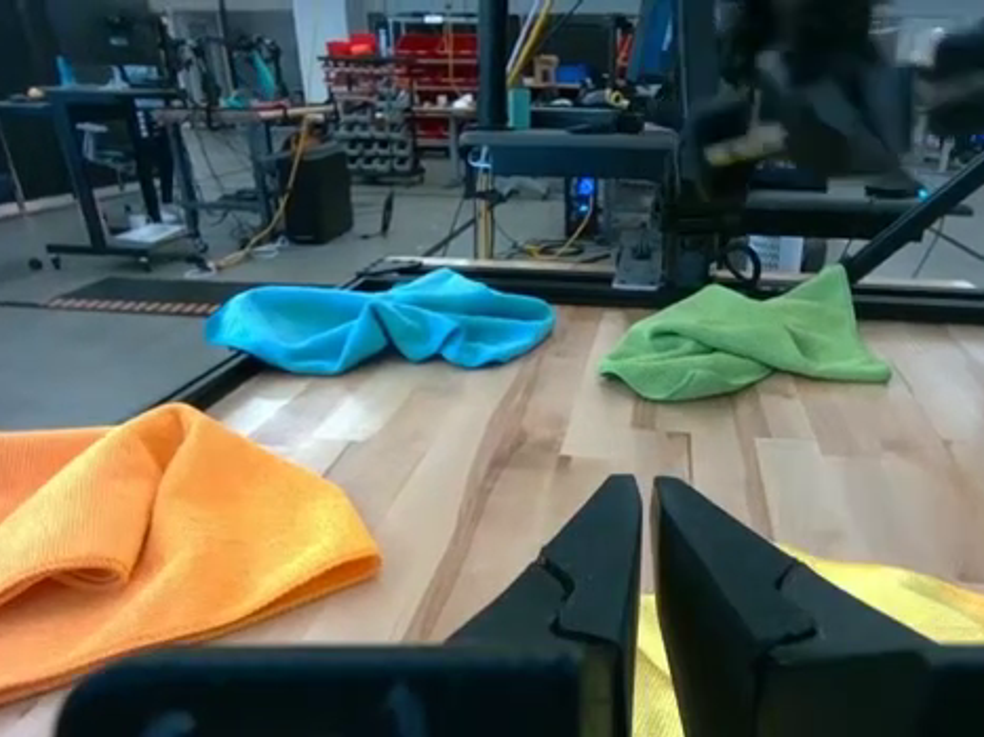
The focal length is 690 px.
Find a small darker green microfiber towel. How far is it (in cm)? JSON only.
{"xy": [725, 337], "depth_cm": 47.0}
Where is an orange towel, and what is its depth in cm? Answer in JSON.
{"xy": [125, 538], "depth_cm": 29.1}
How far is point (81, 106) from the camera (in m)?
3.02
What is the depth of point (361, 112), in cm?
372.2
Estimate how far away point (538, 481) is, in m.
0.35
